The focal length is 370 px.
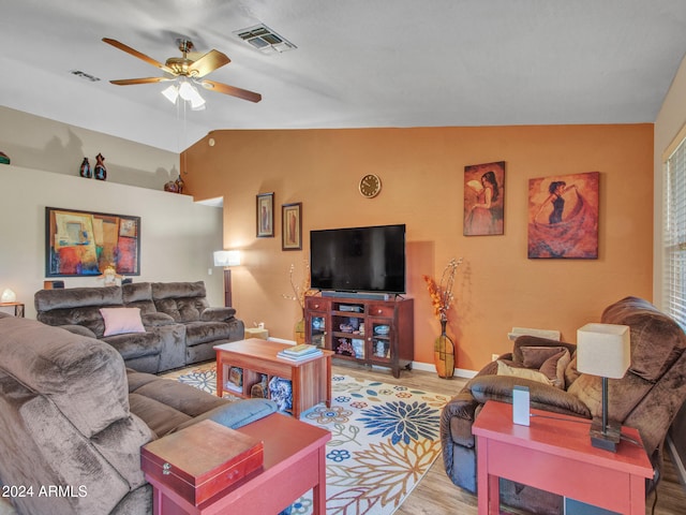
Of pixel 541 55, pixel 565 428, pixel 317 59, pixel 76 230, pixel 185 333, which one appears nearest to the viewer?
pixel 565 428

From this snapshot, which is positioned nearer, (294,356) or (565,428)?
(565,428)

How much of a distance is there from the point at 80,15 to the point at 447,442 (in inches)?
151

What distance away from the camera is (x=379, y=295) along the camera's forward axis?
14.1ft

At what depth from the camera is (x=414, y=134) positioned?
4352mm

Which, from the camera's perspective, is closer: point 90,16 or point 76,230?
point 90,16

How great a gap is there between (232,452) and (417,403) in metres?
2.49

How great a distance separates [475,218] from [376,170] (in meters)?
1.38

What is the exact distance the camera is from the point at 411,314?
4355mm

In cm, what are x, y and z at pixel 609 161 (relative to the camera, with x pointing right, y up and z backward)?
(238, 86, -331)

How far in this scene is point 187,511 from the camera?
105cm

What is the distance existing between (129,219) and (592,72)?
249 inches

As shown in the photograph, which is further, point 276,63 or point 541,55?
point 276,63

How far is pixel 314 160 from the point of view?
17.1ft

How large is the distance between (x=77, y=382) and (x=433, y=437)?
233 centimetres

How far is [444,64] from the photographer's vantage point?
2.36 m

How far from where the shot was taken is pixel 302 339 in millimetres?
5098

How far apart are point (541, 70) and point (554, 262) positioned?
6.40ft

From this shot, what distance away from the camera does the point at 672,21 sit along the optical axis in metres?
1.73

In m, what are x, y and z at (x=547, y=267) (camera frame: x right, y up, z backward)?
(1.98, -0.10, -3.60)

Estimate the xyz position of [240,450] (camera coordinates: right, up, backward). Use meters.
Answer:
(-0.32, -0.60, -1.15)

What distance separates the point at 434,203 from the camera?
423 cm

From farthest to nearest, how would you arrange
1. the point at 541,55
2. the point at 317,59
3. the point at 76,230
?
the point at 76,230 > the point at 317,59 > the point at 541,55
